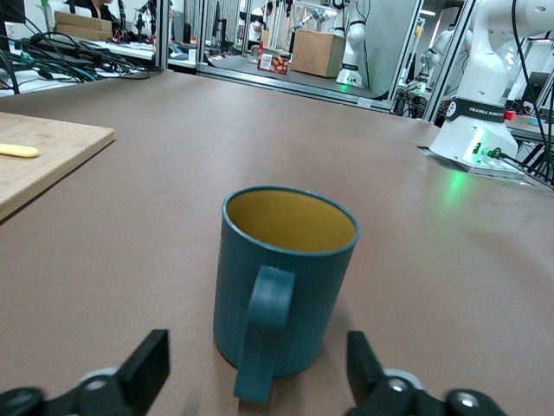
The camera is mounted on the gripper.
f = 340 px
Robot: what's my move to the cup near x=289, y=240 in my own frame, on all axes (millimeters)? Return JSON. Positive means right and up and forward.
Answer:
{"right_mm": 17, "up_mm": 34, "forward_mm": 84}
